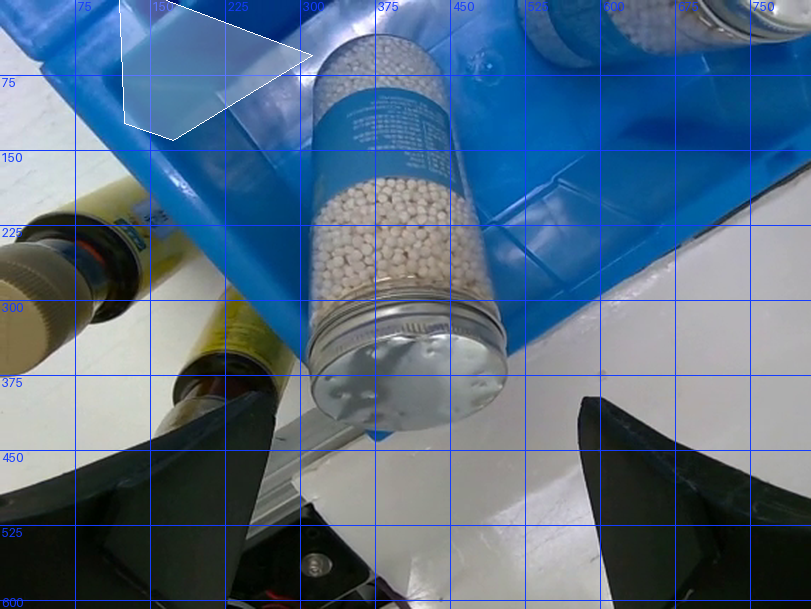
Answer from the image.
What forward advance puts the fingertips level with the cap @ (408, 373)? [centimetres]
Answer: approximately 1.1 centimetres
